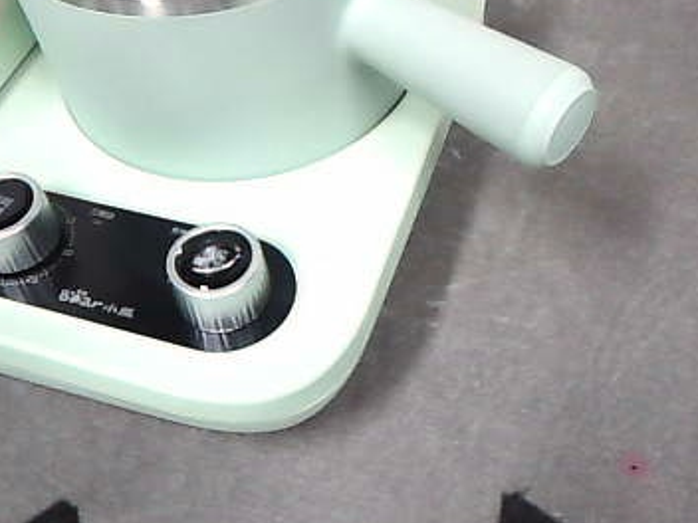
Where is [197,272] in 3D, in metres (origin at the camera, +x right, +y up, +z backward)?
(-0.051, -0.004, -0.297)

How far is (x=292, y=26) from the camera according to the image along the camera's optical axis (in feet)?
0.978

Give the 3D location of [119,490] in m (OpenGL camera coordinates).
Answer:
(-0.086, -0.086, -0.326)

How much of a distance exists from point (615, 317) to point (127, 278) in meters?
0.192

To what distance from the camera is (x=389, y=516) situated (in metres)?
0.316

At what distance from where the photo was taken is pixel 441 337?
362 millimetres

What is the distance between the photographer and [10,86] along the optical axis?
0.384 metres

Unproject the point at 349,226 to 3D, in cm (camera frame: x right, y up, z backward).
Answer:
(0.0, 1.3, -33.0)

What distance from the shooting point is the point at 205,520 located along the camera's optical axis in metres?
0.318

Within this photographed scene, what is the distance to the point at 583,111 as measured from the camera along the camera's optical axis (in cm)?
28.2

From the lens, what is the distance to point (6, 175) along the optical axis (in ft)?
1.062

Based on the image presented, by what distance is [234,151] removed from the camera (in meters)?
0.334

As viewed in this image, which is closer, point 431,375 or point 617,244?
point 431,375

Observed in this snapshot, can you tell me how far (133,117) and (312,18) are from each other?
0.254ft

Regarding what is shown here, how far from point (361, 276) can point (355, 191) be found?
4.0 cm

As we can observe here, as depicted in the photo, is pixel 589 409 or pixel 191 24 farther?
pixel 589 409

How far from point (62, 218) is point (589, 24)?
0.949 feet

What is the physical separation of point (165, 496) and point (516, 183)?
0.208 m

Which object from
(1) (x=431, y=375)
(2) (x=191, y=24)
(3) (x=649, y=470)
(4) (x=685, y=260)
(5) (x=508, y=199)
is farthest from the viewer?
(5) (x=508, y=199)

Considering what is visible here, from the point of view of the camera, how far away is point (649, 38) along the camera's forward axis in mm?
466

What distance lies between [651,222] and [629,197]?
1.6 cm

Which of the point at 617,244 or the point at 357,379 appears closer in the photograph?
the point at 357,379

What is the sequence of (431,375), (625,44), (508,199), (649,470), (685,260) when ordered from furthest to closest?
(625,44) → (508,199) → (685,260) → (431,375) → (649,470)
